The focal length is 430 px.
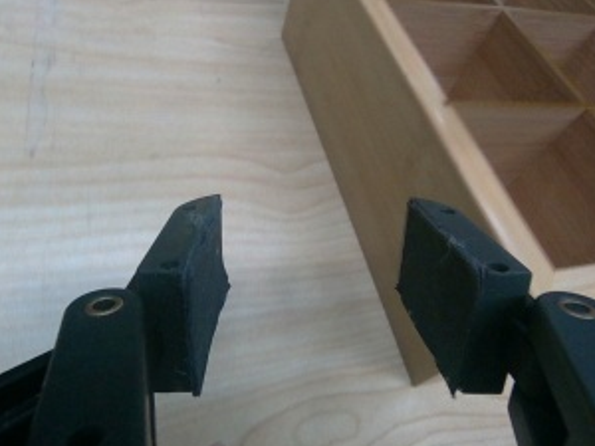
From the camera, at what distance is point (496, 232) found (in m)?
0.128

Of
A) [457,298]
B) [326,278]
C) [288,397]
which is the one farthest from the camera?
[326,278]

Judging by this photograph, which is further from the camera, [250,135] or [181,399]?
[250,135]

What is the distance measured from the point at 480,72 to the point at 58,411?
0.796 ft

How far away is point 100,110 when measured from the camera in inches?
8.32

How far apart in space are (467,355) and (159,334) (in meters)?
0.055

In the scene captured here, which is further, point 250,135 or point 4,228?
point 250,135

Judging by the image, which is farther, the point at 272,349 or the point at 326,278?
the point at 326,278

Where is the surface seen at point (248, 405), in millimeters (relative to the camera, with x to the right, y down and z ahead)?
(-18, 65, 153)

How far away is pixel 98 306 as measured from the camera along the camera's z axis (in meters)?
0.068

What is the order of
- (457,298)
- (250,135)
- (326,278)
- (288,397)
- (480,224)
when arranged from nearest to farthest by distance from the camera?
(457,298), (480,224), (288,397), (326,278), (250,135)

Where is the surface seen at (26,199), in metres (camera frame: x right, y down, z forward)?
(-0.115, -0.010, 0.175)

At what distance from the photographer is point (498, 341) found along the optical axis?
0.079 meters

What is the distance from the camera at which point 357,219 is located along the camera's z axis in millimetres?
205

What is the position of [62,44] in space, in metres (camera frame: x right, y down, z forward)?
(-0.132, -0.100, 0.230)

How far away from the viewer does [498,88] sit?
0.724 feet

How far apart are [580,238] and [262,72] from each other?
0.186 meters

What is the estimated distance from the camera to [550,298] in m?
0.073

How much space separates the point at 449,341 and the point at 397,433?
95mm

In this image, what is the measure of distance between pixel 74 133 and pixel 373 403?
179 mm

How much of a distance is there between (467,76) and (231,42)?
142 mm

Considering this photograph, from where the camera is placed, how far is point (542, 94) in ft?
0.650

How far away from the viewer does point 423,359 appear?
0.166m
